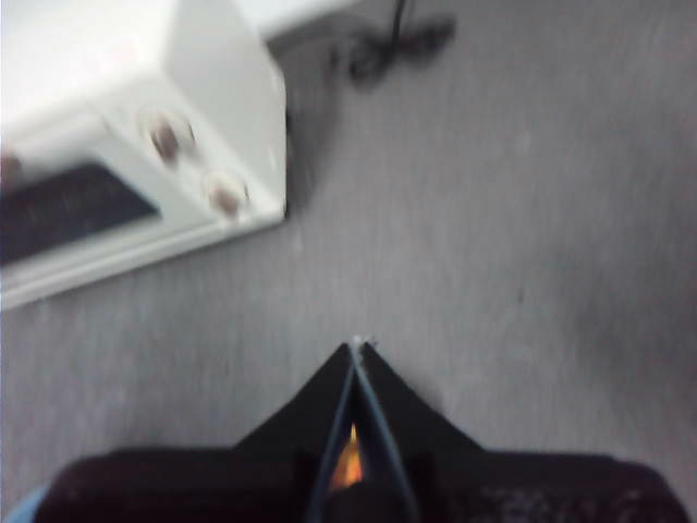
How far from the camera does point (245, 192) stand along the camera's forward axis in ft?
1.395

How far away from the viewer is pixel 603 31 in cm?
45.2

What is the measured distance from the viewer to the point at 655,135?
0.381 m

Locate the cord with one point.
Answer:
[398, 49]

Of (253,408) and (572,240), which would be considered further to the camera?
(253,408)

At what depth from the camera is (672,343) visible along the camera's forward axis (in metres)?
0.308

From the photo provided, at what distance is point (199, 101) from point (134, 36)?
56 millimetres

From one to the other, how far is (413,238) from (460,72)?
196 millimetres

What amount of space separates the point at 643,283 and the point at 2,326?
64.4 cm

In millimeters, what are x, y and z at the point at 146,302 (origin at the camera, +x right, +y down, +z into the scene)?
(-213, 43, 497)

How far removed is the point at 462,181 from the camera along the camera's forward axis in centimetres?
42.7

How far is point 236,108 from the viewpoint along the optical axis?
0.407 meters

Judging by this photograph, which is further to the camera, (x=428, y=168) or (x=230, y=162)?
(x=428, y=168)

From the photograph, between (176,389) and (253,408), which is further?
(176,389)

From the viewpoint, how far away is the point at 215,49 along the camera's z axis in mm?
395

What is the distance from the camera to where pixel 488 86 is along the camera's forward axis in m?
0.472

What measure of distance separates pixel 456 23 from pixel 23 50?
1.350 ft

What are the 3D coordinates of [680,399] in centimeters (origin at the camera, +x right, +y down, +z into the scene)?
(19.1, 8.3, 29.2)
